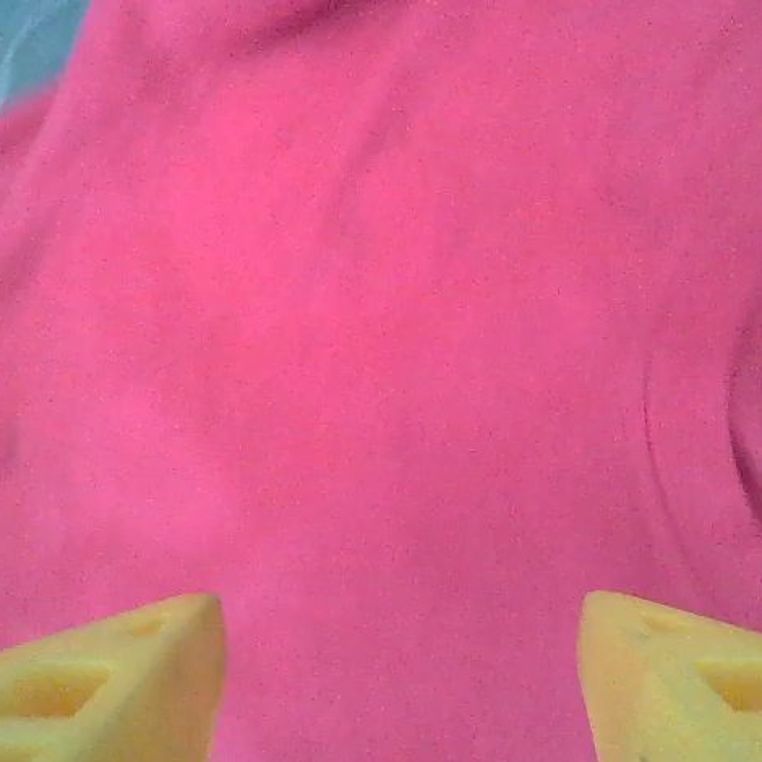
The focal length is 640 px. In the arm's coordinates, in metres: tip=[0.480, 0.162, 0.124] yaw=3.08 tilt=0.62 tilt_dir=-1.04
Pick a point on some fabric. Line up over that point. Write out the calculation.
Fabric: pixel (394, 325)
Spot straight below the gripper: (528, 518)
Error right in the picture ≈ -0.042 m
Error up in the picture ≈ 0.060 m
Picture right, in the arm's axes = (cos(yaw), sin(yaw)) = (cos(3.08), sin(3.08)) = (-0.998, 0.062)
Picture up, in the arm's axes = (-sin(yaw), cos(yaw)) = (-0.062, -0.998)
Move = error right · picture right + error up · picture up = -0.042 · (-0.998, 0.062) + 0.060 · (-0.062, -0.998) = (0.038, -0.062) m
Target = tip + move = (0.480, 0.162) + (0.038, -0.062) = (0.518, 0.100) m
Distance to move = √(0.038² + (-0.062)²) = 0.073 m
Already lined up (within 0.02 m)? 0.073 ≥ 0.02, so no
